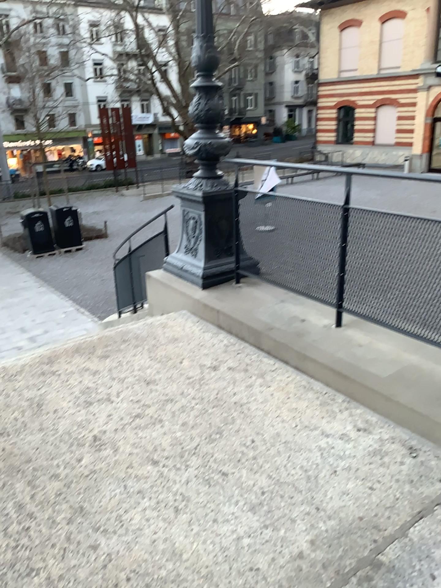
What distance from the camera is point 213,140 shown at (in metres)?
3.88

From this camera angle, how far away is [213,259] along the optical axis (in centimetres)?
411

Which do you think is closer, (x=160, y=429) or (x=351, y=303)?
(x=160, y=429)

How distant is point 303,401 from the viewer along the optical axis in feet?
8.71

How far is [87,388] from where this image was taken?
2883 millimetres

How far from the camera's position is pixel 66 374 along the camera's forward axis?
3059mm

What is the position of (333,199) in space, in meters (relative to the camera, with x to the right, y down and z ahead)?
(0.70, -0.54, 3.02)

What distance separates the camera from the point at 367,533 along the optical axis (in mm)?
1823

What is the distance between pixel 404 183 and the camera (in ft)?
8.65

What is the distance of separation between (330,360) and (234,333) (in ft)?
2.84

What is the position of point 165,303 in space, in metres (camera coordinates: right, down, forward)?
(-0.48, 0.14, 4.28)

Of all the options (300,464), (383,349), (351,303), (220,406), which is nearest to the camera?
(300,464)

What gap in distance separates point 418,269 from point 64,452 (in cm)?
204

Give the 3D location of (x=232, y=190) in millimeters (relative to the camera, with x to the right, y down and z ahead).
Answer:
(102, -793, 3990)

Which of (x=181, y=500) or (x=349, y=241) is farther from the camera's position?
(x=349, y=241)

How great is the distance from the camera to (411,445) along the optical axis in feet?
7.45

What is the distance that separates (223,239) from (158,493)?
96.0 inches

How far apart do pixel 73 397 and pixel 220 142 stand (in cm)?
226

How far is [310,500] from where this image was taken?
6.51 ft

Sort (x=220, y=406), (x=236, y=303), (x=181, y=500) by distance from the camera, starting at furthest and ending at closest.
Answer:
(x=236, y=303)
(x=220, y=406)
(x=181, y=500)

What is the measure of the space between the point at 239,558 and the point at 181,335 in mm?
1910

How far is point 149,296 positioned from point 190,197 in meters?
1.02

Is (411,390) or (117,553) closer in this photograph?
(117,553)
